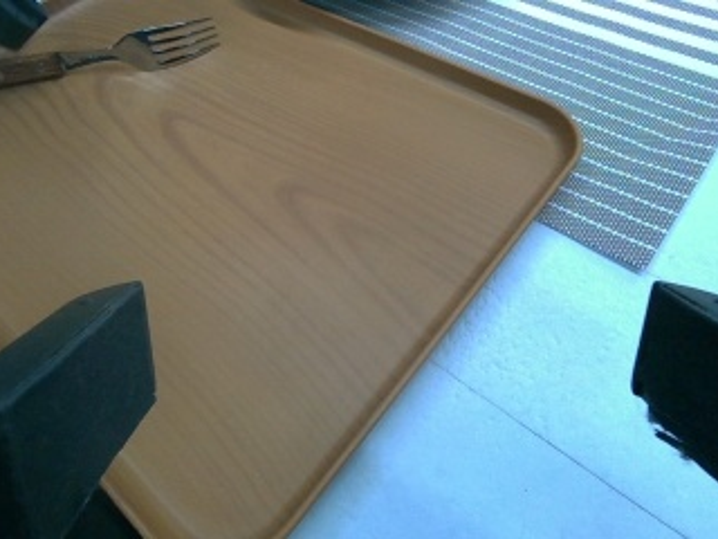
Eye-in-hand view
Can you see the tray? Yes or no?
yes

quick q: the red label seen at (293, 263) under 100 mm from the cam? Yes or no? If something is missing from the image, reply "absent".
absent

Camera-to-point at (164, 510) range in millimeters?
about 169 mm

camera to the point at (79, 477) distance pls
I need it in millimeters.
about 66 mm

